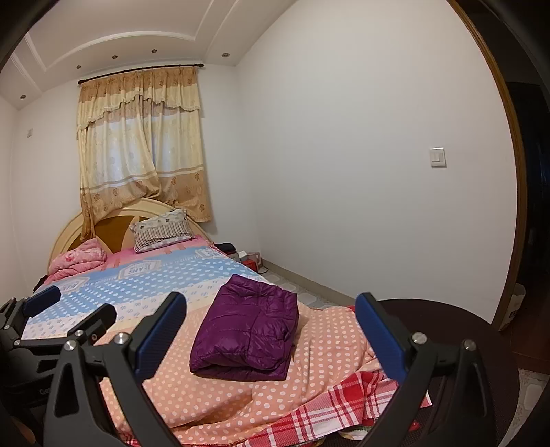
sensor-to-point 397,371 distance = 6cm
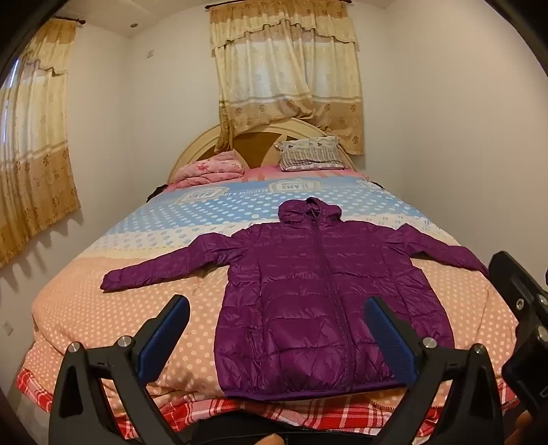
sensor-to-point 373,99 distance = 152cm
